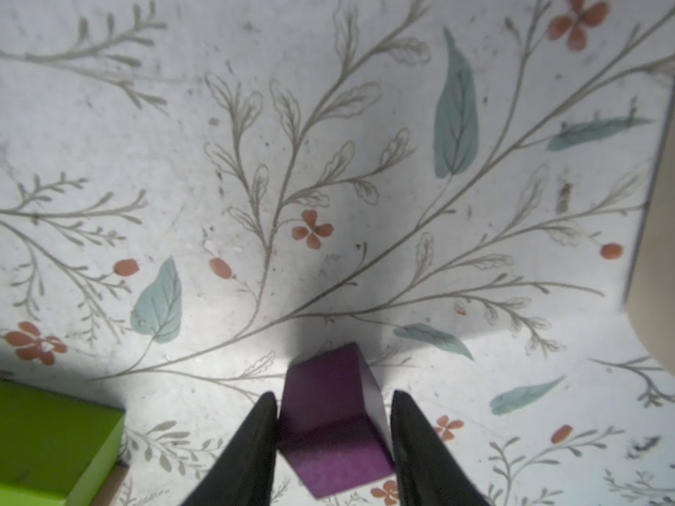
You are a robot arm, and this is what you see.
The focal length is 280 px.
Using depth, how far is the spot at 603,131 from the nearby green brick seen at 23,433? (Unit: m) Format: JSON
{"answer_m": 0.212}
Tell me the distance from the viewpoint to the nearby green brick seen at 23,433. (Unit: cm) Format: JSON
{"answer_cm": 10.2}
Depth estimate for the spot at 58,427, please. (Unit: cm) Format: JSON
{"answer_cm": 10.7}
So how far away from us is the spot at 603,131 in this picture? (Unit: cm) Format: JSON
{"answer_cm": 8.3}
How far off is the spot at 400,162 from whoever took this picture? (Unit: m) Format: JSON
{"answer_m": 0.084}
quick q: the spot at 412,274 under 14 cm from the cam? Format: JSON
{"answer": true}
